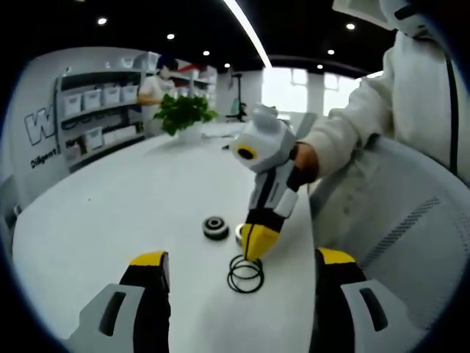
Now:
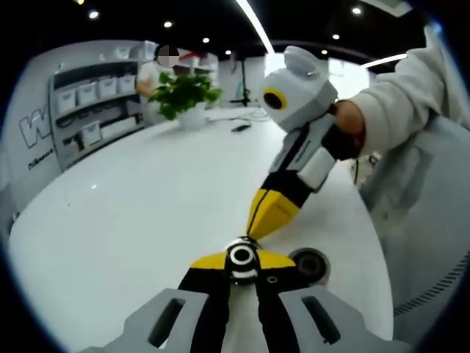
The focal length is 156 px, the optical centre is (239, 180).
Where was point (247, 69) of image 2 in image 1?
[243, 85]
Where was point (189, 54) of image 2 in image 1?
[189, 66]
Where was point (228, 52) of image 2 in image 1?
[226, 65]
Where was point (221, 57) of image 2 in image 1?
[220, 70]
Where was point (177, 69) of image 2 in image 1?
[177, 81]
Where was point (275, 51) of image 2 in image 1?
[273, 65]
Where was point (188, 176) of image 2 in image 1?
[186, 184]
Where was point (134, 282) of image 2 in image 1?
[150, 243]
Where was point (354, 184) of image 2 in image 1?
[307, 192]
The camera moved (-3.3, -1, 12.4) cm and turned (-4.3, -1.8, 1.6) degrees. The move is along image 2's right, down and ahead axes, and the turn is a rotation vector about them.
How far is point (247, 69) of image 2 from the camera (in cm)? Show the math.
Match in image 1: (243, 85)
Lens distortion: too large to triangulate
Depth: about 433.8 cm
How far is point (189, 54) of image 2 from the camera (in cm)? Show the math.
Match in image 1: (189, 66)
Lens distortion: too large to triangulate
Depth: about 281.7 cm
